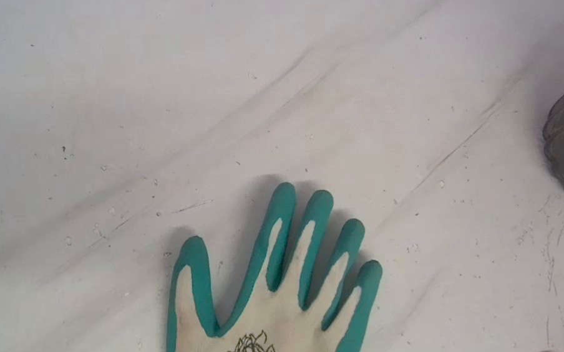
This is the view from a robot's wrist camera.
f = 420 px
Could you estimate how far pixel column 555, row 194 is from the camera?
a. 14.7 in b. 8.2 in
a
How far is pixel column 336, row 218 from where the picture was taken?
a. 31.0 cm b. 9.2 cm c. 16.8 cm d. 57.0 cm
a
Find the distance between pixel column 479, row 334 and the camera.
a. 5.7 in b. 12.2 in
b
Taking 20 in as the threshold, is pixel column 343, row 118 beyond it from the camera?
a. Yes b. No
b
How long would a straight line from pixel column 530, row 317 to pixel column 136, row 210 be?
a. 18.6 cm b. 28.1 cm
b
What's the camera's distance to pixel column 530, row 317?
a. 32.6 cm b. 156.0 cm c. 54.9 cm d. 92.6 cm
a
